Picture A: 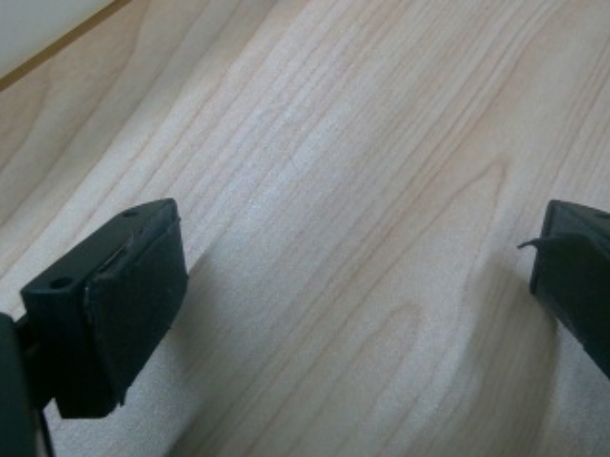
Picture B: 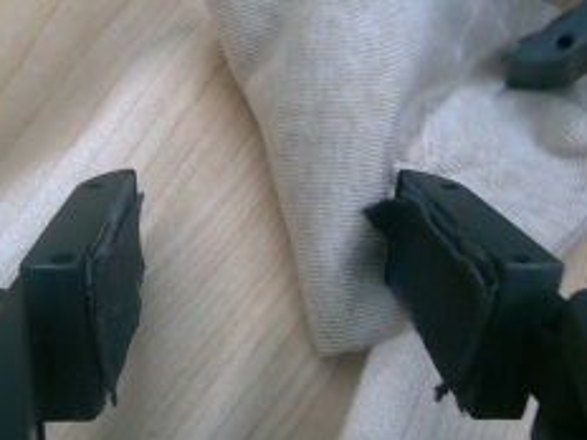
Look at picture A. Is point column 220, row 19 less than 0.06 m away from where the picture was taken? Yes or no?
No.

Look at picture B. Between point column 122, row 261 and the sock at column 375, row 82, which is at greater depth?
Comparing the sock at column 375, row 82 and point column 122, row 261, the more distant object is the sock at column 375, row 82.

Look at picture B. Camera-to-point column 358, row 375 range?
From the look of it, point column 358, row 375 is 0.108 m from the camera.

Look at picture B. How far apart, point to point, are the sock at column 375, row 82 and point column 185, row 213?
A string stretched from the sock at column 375, row 82 to point column 185, row 213 would measure 0.046 m.

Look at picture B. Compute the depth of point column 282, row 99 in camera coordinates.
The camera depth at point column 282, row 99 is 0.111 m.

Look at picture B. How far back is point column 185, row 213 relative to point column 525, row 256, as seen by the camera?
The distance from the camera to point column 185, row 213 exceeds that to point column 525, row 256 by 0.043 m.

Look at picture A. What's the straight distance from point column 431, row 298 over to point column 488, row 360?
Point column 431, row 298 and point column 488, row 360 sit about 0.018 m from each other.

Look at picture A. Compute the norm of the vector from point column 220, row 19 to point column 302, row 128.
In the real scene, point column 220, row 19 and point column 302, row 128 are separated by 0.052 m, point to point.

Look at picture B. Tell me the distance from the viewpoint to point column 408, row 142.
In camera coordinates, point column 408, row 142 has a depth of 0.112 m.

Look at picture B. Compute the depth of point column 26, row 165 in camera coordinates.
In camera coordinates, point column 26, row 165 has a depth of 0.109 m.

